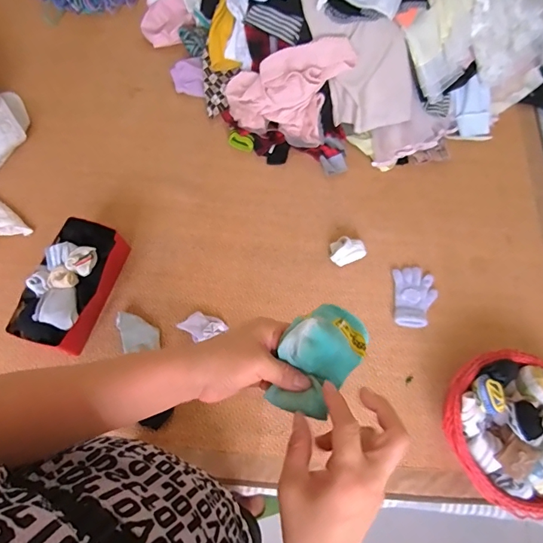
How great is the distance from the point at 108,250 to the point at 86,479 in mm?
596

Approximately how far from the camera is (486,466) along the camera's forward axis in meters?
0.715

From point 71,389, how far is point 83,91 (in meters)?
1.113

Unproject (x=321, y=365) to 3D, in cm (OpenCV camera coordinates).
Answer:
(4.7, 8.8, 36.5)

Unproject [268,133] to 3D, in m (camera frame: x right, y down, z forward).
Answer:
(-0.007, -0.366, 1.037)

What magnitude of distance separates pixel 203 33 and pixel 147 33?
169 mm

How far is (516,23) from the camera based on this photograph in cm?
101.7

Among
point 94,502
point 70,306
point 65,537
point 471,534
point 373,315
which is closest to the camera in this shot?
point 65,537

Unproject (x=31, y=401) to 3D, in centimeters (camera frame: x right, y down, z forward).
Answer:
(-19.5, 10.6, 31.9)

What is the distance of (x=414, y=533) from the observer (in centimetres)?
116.8

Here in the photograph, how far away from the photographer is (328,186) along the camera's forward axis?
101.0cm

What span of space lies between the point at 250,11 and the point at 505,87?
28.49 inches

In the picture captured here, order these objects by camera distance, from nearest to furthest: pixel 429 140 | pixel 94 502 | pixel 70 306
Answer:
pixel 94 502, pixel 70 306, pixel 429 140

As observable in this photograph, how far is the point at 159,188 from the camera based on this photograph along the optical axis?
1.028 metres

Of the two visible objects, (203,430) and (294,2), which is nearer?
(203,430)

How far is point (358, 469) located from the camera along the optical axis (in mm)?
287

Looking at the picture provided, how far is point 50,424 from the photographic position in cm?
32.3

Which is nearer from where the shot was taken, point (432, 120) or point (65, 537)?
point (65, 537)

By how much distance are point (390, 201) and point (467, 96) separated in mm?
362

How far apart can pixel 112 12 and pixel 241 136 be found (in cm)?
62.3

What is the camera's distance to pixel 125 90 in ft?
3.724

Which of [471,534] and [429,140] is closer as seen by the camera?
[429,140]

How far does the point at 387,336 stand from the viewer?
88.4 centimetres
